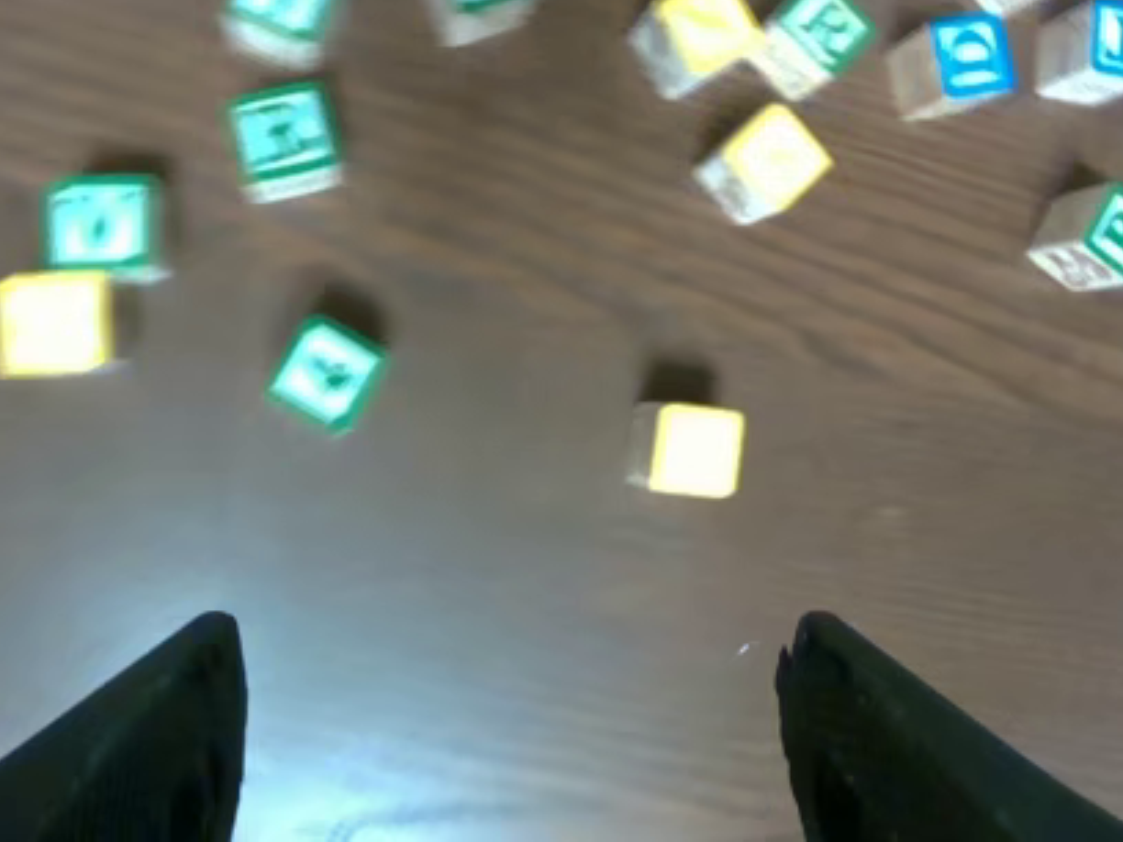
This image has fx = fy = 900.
[request] If this photo were rotated 180 degrees, which side of the yellow-faced cube at (x=50, y=317) would the green-framed cube at (x=331, y=370) be on: right or left?
[reply] Left.
[request] Seen from the camera, is the motion left or right when the hand shifts sideways from where the green-framed cube at (x=331, y=370) is to where the yellow-faced cube at (x=50, y=317) is?
[reply] Left.
